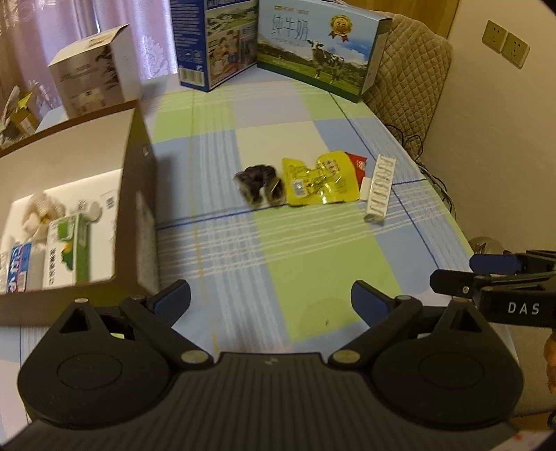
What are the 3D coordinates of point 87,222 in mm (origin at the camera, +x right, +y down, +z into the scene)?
(-259, 3, 301)

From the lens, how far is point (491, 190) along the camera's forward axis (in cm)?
60.8

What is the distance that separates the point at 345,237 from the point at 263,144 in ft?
0.658

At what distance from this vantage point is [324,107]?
48.3cm

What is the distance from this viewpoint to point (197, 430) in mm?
36

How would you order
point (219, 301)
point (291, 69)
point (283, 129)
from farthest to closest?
point (291, 69), point (283, 129), point (219, 301)

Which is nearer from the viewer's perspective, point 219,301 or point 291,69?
point 219,301

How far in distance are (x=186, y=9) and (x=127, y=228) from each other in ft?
1.402

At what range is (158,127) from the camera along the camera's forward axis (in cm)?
42.5

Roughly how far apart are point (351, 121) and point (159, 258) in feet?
1.365

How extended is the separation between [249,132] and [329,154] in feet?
0.475

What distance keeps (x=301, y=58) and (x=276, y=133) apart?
0.231 m

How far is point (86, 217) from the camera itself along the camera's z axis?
290 mm

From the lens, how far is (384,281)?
28.9 cm

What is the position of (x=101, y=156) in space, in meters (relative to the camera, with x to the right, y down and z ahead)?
(-0.257, -0.097, 0.323)

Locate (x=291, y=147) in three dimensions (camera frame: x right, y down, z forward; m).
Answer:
(0.033, -0.117, 0.408)

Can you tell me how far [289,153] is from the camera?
0.401 metres

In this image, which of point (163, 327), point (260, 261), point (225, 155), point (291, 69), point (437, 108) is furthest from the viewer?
point (437, 108)

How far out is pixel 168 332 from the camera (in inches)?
2.77

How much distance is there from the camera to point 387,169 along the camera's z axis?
31.7 centimetres

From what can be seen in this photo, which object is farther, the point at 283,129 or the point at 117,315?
the point at 283,129

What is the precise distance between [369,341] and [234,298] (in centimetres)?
22.1
